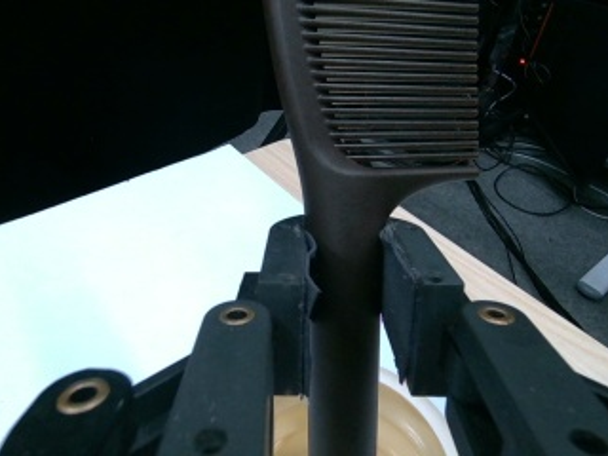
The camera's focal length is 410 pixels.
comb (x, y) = (344, 181)
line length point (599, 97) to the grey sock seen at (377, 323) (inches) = not in view
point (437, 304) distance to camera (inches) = 3.0
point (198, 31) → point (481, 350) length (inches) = 28.6
